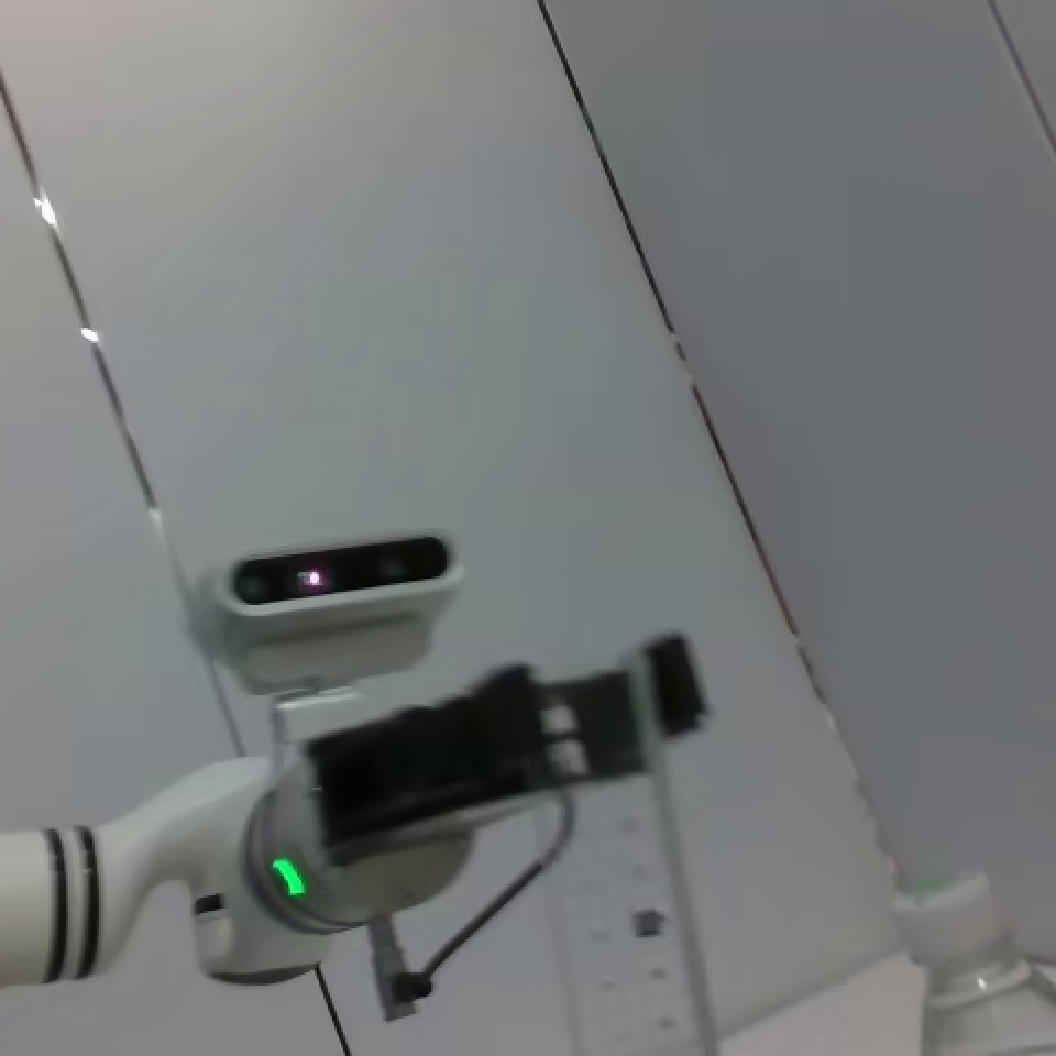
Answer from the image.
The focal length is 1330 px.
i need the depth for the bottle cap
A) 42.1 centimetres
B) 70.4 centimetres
A)

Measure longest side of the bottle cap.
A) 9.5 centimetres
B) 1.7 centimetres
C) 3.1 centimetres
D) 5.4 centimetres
C)

